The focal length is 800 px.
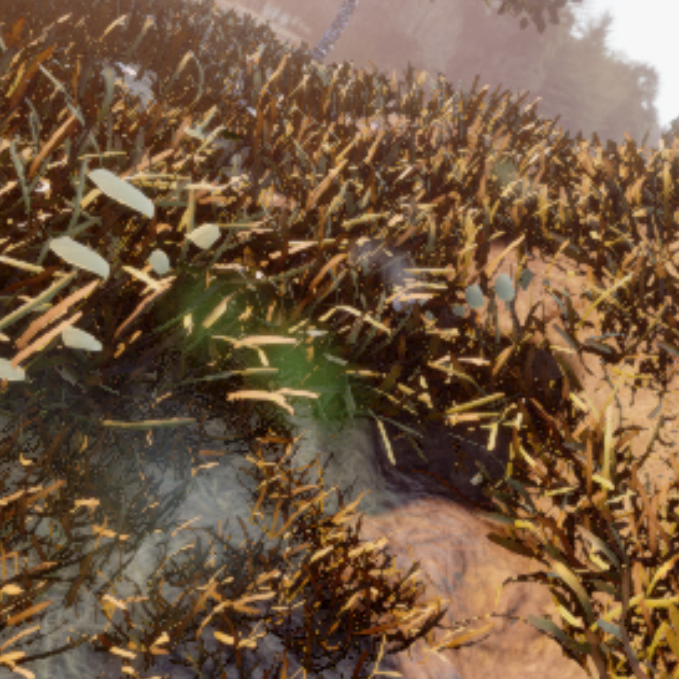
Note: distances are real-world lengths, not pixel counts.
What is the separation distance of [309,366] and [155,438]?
169cm

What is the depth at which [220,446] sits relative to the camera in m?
6.68

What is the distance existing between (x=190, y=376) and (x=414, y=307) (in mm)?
2398

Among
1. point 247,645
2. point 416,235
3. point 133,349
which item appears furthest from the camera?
point 416,235

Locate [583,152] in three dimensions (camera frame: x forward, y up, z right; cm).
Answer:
(1299, 323, 423)

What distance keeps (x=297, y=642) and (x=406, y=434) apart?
3363mm

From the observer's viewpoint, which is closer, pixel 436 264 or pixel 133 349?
pixel 133 349

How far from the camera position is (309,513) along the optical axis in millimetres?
6022

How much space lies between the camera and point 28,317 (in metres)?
6.17

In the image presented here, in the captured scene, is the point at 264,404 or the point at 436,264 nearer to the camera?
the point at 264,404

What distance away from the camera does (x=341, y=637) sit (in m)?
5.38

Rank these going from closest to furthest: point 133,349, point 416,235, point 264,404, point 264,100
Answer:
point 133,349 → point 264,404 → point 416,235 → point 264,100

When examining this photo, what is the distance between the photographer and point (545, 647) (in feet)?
21.2

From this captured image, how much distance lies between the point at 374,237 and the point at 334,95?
7627 mm

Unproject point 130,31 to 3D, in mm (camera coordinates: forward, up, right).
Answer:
(15466, 6042, -3975)

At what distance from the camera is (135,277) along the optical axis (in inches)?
261

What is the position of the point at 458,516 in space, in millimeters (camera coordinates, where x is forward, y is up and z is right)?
(7393, -1537, 1123)

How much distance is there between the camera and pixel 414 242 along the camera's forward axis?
9038 millimetres

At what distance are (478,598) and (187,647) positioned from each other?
271 cm

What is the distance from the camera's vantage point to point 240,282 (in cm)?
710

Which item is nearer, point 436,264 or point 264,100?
point 436,264

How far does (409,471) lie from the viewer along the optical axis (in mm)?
8309

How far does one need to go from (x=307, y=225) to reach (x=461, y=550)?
11.4 ft
